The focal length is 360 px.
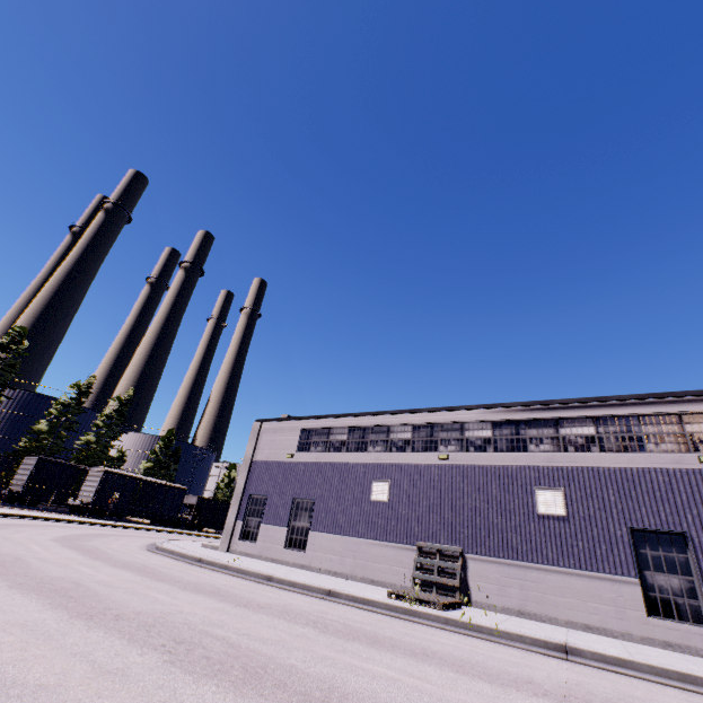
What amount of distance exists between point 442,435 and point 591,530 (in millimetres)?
6593

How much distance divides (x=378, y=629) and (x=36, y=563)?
9441 mm

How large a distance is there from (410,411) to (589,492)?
810cm

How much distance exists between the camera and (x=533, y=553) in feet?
43.7

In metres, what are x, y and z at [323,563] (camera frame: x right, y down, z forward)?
(-1.36, 10.25, 17.37)

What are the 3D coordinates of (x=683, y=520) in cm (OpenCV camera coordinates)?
(1070, 550, 1168)

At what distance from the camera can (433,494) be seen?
53.1ft

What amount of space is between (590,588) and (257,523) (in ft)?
52.7

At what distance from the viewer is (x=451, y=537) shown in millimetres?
14980

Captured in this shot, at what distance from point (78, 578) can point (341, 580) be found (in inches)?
401

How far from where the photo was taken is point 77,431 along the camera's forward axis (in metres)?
45.8

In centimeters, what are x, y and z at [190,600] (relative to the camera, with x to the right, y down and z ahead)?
(-377, 585, 844)

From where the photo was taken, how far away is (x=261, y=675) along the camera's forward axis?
476cm

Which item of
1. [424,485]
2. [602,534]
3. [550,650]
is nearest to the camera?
[550,650]

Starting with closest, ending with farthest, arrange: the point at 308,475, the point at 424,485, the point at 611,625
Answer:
the point at 611,625
the point at 424,485
the point at 308,475

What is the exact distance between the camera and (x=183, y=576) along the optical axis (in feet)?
39.0

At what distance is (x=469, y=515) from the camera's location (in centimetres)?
1502

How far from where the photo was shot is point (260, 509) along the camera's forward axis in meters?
21.1

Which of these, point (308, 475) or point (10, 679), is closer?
point (10, 679)

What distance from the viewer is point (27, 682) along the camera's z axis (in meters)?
3.64

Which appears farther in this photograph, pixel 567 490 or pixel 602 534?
pixel 567 490

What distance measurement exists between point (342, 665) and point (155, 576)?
818cm

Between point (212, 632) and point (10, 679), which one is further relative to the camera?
point (212, 632)
